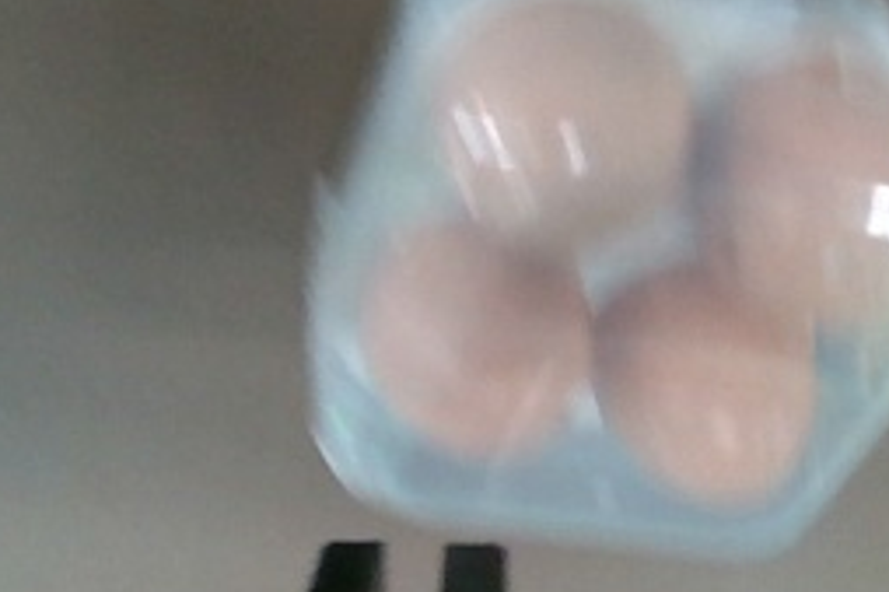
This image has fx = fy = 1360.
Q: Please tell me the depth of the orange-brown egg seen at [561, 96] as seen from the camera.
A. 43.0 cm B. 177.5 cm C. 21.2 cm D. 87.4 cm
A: C. 21.2 cm
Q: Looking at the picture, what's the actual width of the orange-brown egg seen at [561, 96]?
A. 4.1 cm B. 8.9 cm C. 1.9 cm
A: A. 4.1 cm
